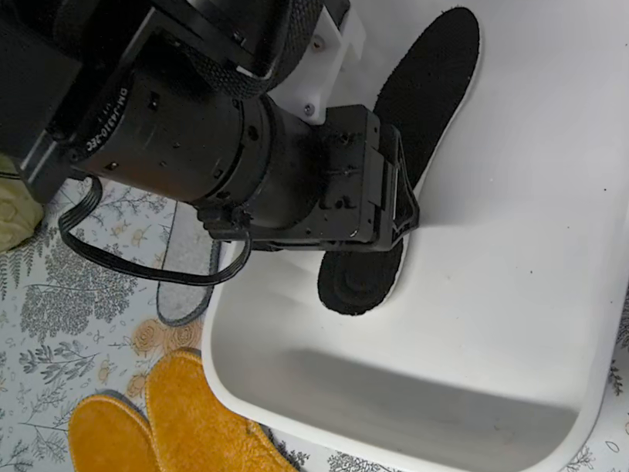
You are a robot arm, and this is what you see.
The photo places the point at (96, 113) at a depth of 21.3cm.
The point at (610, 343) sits 20.1cm from the camera.
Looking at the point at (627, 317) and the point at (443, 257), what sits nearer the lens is the point at (627, 317).
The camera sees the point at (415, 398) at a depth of 32.0cm.
